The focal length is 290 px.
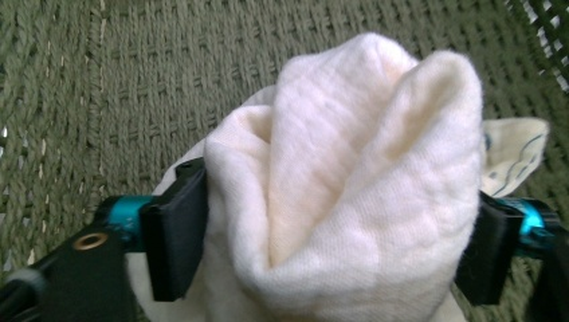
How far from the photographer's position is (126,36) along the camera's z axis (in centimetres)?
16.9

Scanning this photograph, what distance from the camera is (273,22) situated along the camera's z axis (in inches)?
6.78

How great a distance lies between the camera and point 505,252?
0.069 meters

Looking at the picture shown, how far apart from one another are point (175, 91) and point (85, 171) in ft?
0.200

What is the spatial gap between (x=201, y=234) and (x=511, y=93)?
0.177 metres

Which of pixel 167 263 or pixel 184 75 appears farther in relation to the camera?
pixel 184 75

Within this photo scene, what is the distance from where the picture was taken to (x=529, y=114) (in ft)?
0.511

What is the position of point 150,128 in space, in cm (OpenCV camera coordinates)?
(-7.1, -1.8, 15.4)

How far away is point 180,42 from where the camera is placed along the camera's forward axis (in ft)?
0.553

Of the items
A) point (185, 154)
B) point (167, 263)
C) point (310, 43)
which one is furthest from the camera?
point (310, 43)

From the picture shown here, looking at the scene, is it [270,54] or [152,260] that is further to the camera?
[270,54]

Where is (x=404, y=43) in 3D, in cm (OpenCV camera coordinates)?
(7.0, -6.8, 16.8)

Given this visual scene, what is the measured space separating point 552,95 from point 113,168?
237 millimetres

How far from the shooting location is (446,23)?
172 millimetres

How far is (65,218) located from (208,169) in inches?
3.57

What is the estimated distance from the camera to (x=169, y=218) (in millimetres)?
69

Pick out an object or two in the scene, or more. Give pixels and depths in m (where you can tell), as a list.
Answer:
- basket floor (134, 81): 0.161 m
- cloth (349, 154)

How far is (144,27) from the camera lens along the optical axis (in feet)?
0.560
